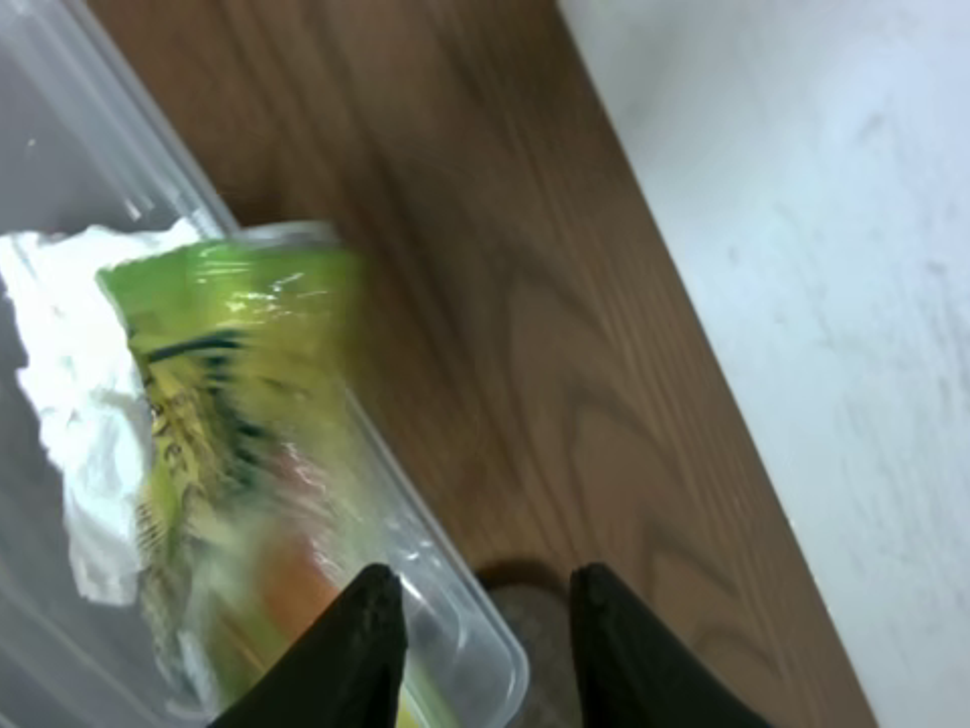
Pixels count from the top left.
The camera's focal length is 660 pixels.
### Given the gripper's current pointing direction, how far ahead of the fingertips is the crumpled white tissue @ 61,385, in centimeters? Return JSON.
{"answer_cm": 12.4}

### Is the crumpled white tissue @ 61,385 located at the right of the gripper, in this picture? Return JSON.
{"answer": false}

